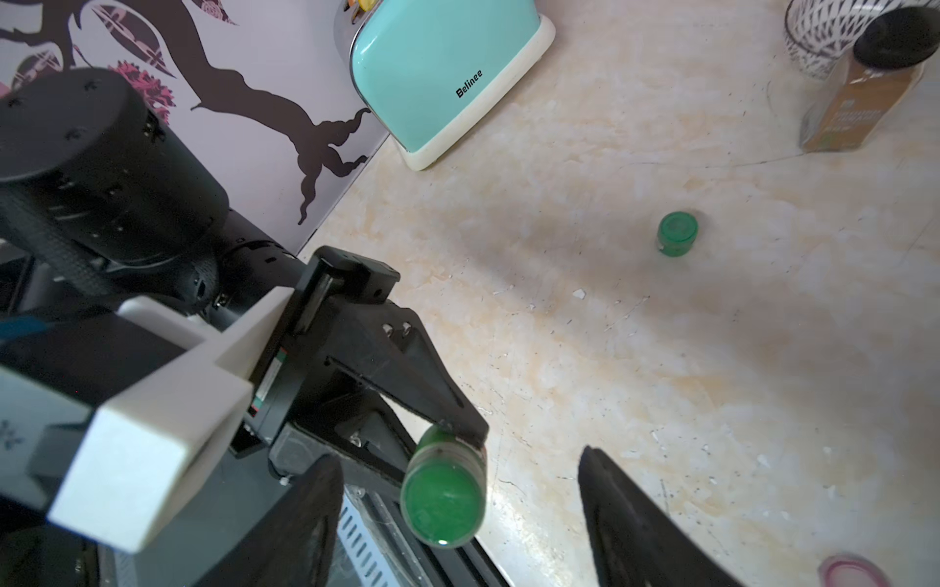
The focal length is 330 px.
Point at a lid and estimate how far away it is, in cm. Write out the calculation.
Position in the image: (442, 494)
Edges: (417, 468), (468, 539)
Apparent size = sqrt((468 - 417)^2 + (539 - 468)^2) = 87 px
Physical size: about 3.1 cm
Depth = focal length * physical size / apparent size = 330 * 3.1 / 87 = 11.8 cm
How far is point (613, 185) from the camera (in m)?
0.40
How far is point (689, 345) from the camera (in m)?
0.32
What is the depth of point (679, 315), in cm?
33.1
